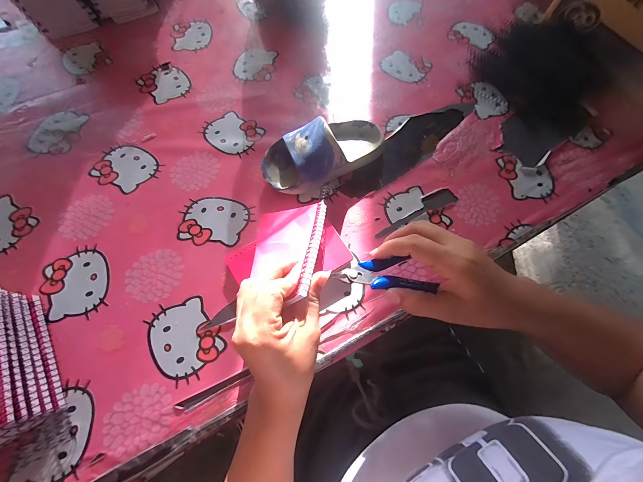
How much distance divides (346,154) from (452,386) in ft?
1.13

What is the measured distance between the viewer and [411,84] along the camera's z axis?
458 millimetres

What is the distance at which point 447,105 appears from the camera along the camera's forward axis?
0.44 m

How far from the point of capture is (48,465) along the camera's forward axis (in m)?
0.26

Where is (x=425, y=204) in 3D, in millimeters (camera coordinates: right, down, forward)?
(141, -50, 374)

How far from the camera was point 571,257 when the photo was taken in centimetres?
127.2

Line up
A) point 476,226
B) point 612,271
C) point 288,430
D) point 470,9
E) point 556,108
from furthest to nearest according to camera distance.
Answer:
1. point 612,271
2. point 470,9
3. point 556,108
4. point 476,226
5. point 288,430

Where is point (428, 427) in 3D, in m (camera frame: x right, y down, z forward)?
(0.106, 0.184, 0.270)

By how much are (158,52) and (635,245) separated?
200.6 cm

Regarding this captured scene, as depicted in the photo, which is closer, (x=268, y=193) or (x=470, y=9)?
(x=268, y=193)

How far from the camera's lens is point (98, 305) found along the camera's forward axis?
0.32 m

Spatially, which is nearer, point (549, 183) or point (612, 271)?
point (549, 183)

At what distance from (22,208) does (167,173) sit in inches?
7.29

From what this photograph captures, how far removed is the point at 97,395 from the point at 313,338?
242 mm

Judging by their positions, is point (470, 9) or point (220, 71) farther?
point (470, 9)

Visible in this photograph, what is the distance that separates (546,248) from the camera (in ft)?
4.21

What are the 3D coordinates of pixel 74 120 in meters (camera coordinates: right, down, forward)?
(-0.373, -0.182, 0.415)

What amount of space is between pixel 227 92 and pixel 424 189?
0.35 meters

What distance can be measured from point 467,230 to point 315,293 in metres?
0.24

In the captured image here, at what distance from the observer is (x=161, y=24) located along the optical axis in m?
0.50

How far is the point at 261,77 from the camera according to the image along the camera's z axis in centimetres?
46.2

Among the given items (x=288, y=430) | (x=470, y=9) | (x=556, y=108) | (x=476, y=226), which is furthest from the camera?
(x=470, y=9)

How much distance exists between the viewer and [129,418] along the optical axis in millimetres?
274
